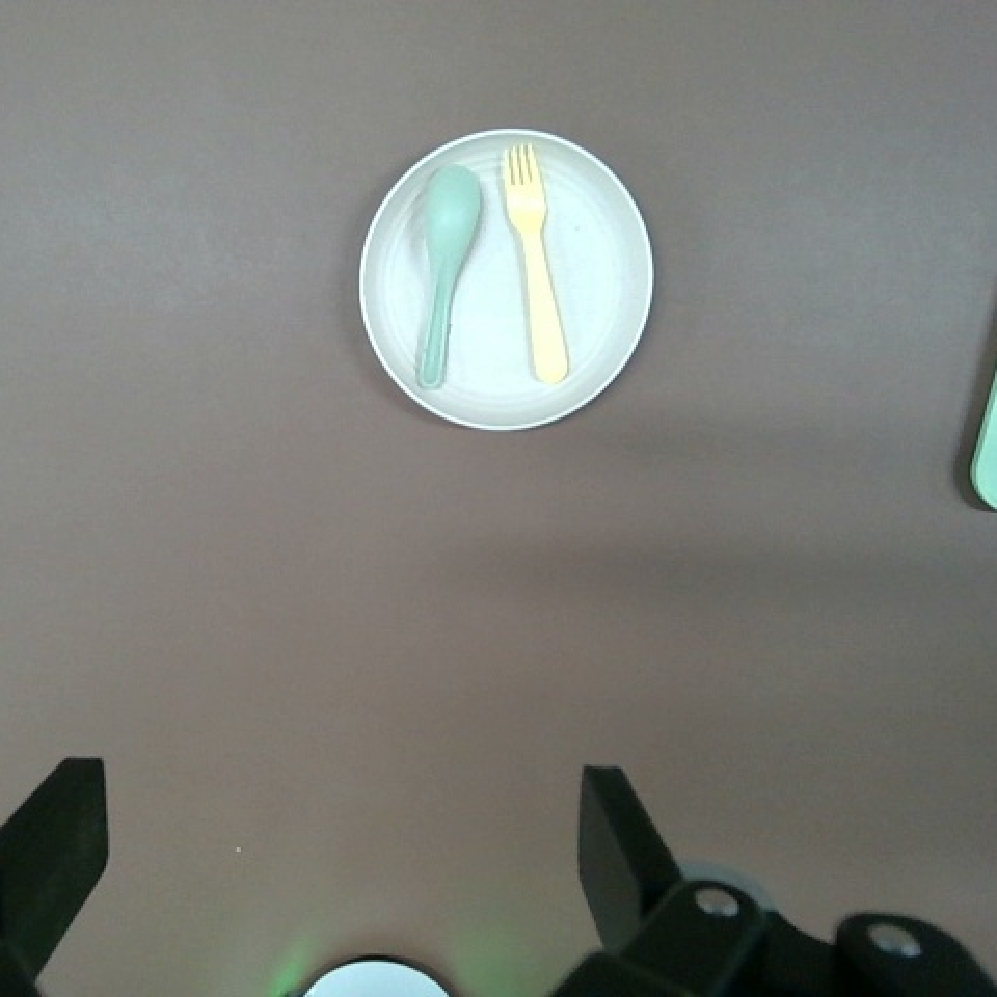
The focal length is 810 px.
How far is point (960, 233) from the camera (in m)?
0.553
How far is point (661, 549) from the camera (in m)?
0.610
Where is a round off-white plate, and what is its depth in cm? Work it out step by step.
Pixel: (599, 248)
Edges: (506, 129), (506, 428)
Span in the image = 428 − 129 = 299 px
True span ≈ 20.3 cm
Depth = focal length × true span / span in the image = 810 × 20.3 / 299 = 55.0 cm
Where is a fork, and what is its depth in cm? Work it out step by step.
Pixel: (524, 192)
Edges: (516, 147), (556, 383)
Span in the image = √((556 − 516)² + (383 − 147)²) = 239 px
True span ≈ 16.2 cm
Depth = focal length × true span / span in the image = 810 × 16.2 / 239 = 54.9 cm
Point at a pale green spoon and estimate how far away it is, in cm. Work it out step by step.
Pixel: (455, 187)
Edges: (446, 363), (455, 166)
Span in the image = √((455 − 446)² + (363 − 166)²) = 197 px
True span ≈ 13.3 cm
Depth = focal length × true span / span in the image = 810 × 13.3 / 197 = 54.7 cm
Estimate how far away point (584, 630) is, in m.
0.626
